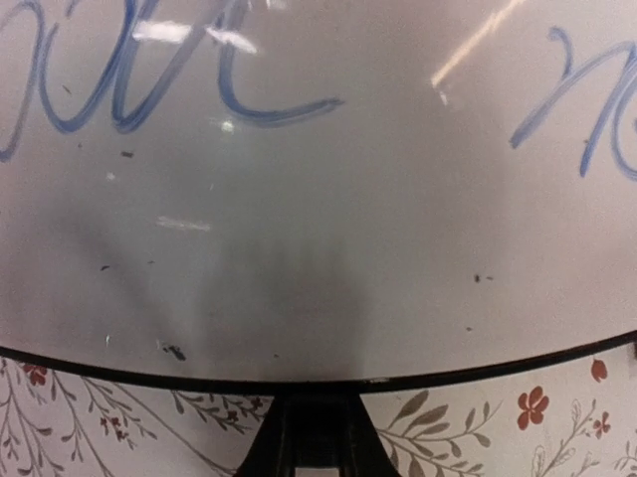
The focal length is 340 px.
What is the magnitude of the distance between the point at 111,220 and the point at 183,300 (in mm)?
41

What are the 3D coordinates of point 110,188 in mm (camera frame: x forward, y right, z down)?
(109, -75, -17)

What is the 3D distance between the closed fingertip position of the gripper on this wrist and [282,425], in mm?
23

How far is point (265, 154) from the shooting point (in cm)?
10.8

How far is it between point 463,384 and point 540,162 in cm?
8.7

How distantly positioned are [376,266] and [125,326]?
0.09 metres

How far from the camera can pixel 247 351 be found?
0.10m

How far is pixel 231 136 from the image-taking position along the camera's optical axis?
107 mm

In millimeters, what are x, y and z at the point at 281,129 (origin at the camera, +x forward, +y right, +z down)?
(107, -11, -34)

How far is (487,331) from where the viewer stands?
104 millimetres

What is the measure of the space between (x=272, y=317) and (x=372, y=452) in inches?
2.17

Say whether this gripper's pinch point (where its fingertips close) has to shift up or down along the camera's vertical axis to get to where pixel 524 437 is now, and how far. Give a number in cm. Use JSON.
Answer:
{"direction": "down", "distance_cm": 2.7}

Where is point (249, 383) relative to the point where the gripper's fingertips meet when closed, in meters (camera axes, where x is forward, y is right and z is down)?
(0.011, -0.022, -0.002)

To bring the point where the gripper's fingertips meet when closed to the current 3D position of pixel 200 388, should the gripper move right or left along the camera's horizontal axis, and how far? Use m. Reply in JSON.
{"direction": "left", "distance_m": 0.041}

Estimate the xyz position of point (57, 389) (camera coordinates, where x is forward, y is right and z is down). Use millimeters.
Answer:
(106, -111, 67)

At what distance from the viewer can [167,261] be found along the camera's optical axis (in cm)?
10.8

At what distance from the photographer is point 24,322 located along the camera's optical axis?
105 mm

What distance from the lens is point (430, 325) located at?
0.10m

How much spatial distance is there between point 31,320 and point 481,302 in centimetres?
17.7

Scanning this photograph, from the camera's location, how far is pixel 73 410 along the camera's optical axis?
0.10 meters

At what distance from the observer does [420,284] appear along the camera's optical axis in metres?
0.11

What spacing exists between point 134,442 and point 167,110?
12.5 cm
